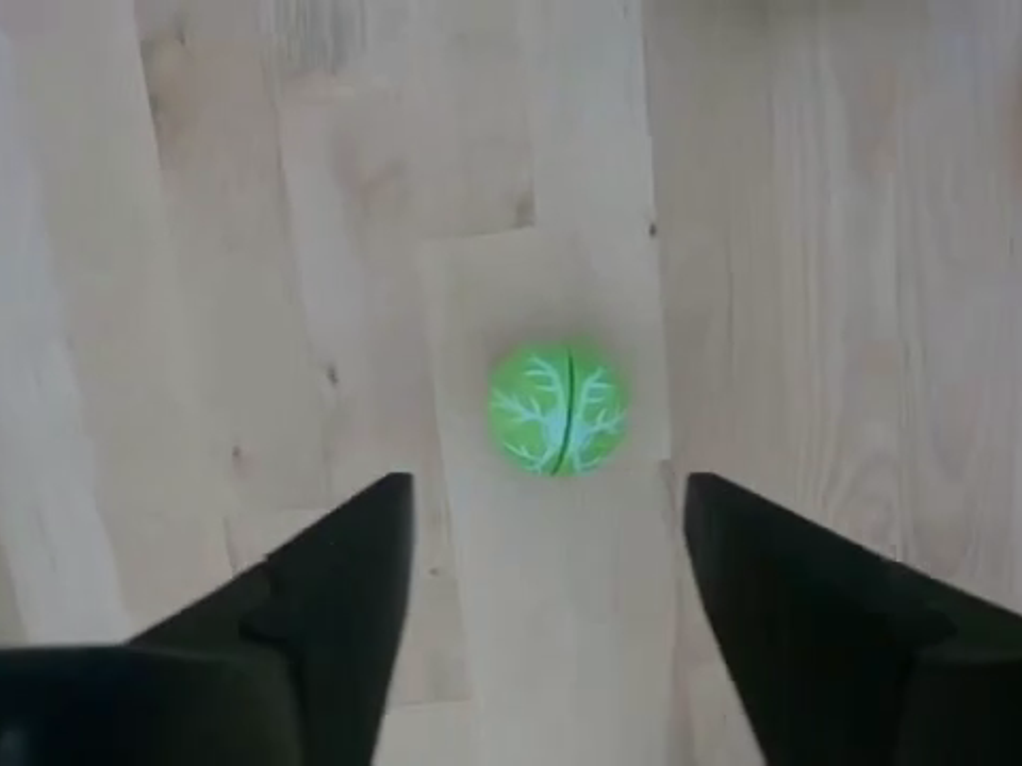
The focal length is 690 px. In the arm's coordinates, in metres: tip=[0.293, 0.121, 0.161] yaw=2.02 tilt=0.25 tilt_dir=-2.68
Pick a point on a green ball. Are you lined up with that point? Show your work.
Green ball: at (561, 396)
Going straight down, the gripper lands at: (526, 410)
Error right in the picture ≈ 0.012 m
Error up in the picture ≈ 0.005 m
Picture right, in the arm's axes = (cos(yaw), sin(yaw)) = (cos(2.02), sin(2.02)) = (-0.434, 0.901)
Picture up, in the arm's axes = (-sin(yaw), cos(yaw)) = (-0.901, -0.434)
Move = error right · picture right + error up · picture up = 0.012 · (-0.434, 0.901) + 0.005 · (-0.901, -0.434) = (-0.010, 0.009) m
Goal = tip + move = (0.293, 0.121) + (-0.010, 0.009) = (0.283, 0.130) m
Length of the move = √((-0.010)² + 0.009²) = 0.013 m
Lined up (within 0.02 m)? 0.013 < 0.02, so yes
